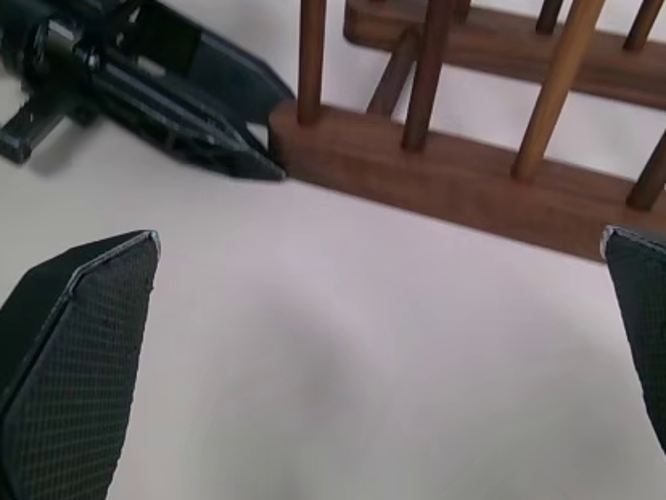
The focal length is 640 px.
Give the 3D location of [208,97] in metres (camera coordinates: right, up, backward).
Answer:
(-0.044, 0.054, -0.221)

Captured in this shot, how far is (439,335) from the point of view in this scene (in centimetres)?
19.0

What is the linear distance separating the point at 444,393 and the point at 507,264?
0.06 m

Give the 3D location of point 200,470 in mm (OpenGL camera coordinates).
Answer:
(-33, -54, -159)

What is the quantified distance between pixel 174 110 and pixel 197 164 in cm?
2.4

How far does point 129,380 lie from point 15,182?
161mm

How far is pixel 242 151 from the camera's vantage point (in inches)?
8.57

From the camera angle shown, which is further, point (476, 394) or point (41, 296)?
point (476, 394)

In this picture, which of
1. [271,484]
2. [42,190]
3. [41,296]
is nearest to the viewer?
[41,296]

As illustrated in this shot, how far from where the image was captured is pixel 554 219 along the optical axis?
21.4 cm

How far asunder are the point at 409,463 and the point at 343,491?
0.02 m

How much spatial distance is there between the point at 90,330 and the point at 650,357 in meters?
0.07

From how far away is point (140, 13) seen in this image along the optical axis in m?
0.23

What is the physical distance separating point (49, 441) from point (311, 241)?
14.9cm

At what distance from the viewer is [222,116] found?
0.712 ft

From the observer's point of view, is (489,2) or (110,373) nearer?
(110,373)

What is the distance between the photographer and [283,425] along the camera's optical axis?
16.8cm

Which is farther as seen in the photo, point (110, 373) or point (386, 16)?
point (386, 16)

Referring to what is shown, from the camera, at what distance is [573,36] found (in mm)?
175

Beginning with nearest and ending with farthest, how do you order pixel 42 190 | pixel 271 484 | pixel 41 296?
pixel 41 296 → pixel 271 484 → pixel 42 190

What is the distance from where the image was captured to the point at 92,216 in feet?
0.70

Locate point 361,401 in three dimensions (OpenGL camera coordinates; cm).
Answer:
(0.8, -4.1, -17.4)

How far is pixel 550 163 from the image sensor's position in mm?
218
